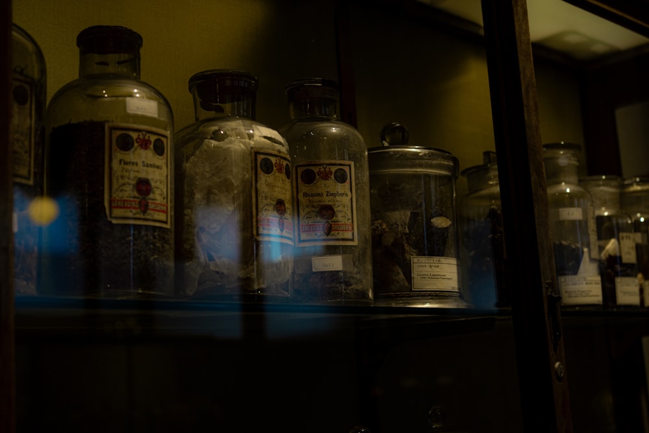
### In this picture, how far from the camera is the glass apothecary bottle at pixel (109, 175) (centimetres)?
116cm

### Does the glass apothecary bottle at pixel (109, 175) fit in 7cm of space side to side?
no

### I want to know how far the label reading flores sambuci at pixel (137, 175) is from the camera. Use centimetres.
117cm

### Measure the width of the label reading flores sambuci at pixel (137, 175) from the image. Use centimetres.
6cm

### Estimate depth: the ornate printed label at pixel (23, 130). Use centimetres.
113cm

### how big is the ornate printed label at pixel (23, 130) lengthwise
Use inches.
4in

